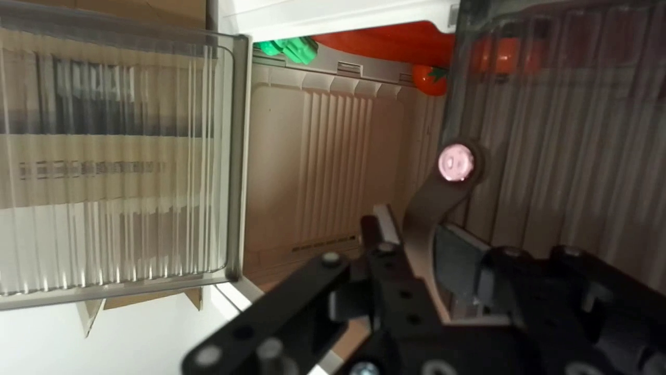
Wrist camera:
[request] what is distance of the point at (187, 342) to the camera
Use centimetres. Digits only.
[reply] 143.1
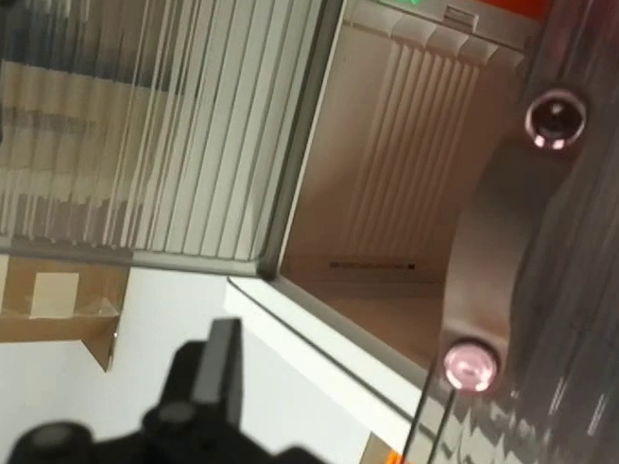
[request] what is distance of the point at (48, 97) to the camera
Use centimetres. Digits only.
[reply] 37.3
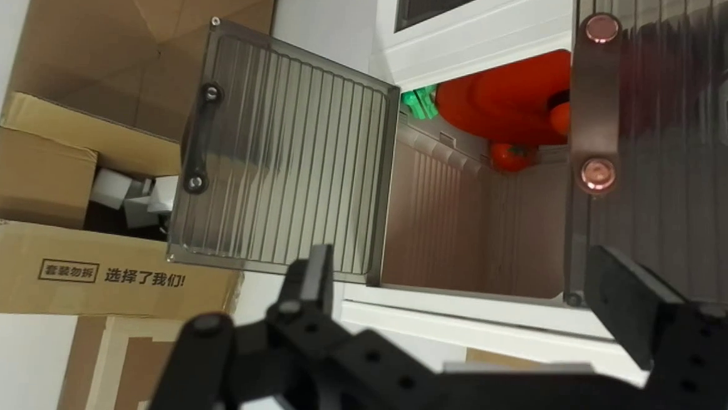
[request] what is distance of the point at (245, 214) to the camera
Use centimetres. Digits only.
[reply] 39.0
